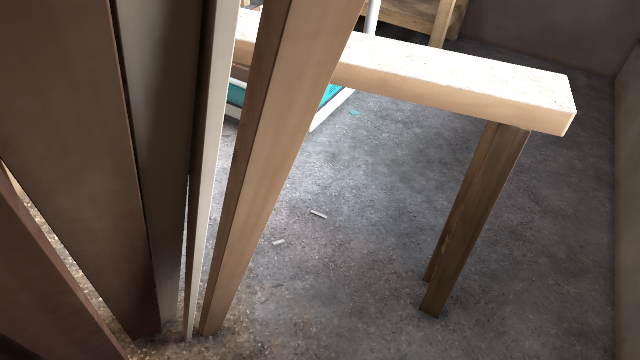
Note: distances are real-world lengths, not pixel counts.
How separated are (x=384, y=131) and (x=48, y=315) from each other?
1682mm

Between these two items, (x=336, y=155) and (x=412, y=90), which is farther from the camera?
(x=336, y=155)

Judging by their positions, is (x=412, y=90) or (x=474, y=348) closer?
(x=412, y=90)

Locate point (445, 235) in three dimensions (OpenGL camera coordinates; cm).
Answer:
(35.3, -15.6, -123.0)

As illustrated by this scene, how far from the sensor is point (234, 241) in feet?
1.808

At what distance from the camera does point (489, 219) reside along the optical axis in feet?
5.311

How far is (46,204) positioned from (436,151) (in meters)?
1.744

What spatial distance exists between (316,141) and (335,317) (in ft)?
2.788

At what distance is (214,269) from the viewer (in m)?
0.680

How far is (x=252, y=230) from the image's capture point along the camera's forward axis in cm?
54.1

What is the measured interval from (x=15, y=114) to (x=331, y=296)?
3.745 feet

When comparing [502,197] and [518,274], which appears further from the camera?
[502,197]

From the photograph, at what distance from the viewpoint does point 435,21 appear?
243.8 cm

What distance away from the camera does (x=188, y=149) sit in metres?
0.355

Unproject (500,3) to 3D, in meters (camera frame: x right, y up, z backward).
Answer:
(1.136, 1.111, -2.756)

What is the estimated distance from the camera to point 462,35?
2970mm

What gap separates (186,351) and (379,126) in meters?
1.290

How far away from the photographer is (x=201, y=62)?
0.264m

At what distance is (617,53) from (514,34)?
0.589 m

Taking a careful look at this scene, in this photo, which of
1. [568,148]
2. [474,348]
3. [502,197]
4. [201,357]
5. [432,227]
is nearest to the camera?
[201,357]

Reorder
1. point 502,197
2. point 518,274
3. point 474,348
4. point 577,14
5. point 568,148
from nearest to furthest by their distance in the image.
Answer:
1. point 474,348
2. point 518,274
3. point 502,197
4. point 568,148
5. point 577,14

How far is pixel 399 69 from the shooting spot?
86.6 centimetres

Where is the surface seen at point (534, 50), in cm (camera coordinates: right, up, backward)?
(137.6, 83.1, -280.9)
